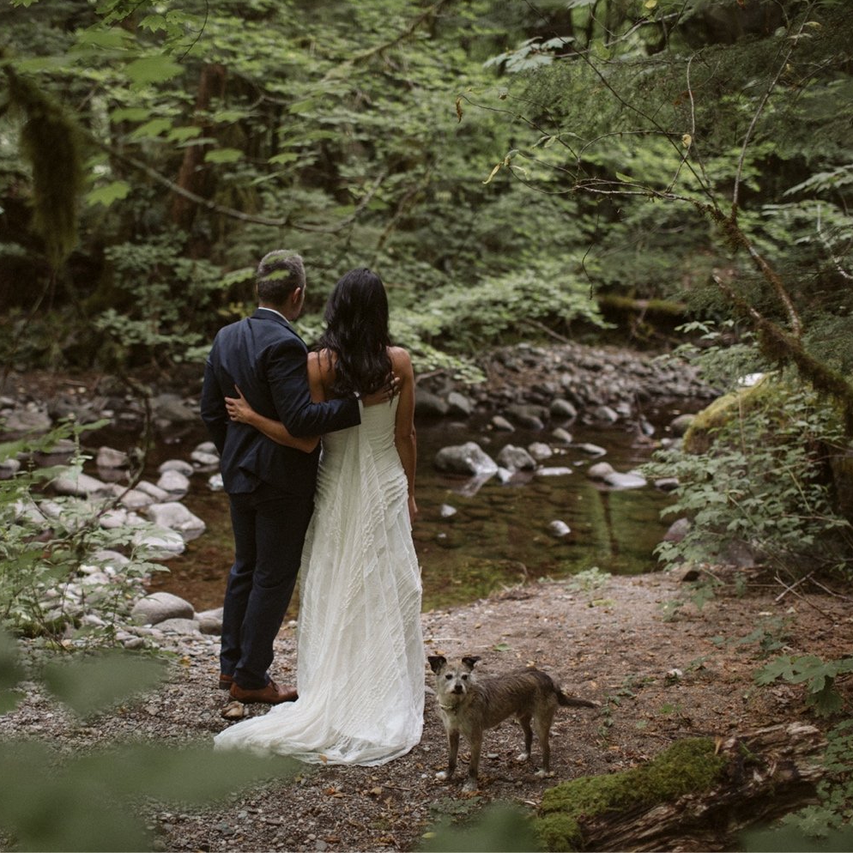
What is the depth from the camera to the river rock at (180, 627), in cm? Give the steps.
Opposite edges: (153, 626), (199, 627)
Actual size across the line of sight: about 31.3 cm
Apparent size = sqrt((199 - 153)^2 + (627 - 626)^2) = 46 px
Focal length: about 810 px
Distance from the camera = focal length * actual size / apparent size = 810 * 31.3 / 46 = 551.2 cm
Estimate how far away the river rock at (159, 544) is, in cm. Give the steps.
Opposite edges: (133, 542), (185, 543)
Actual size across the line of sight: about 40.5 cm
Apparent size = sqrt((185 - 133)^2 + (543 - 542)^2) = 52 px
Distance from the camera = focal length * actual size / apparent size = 810 * 40.5 / 52 = 630.9 cm
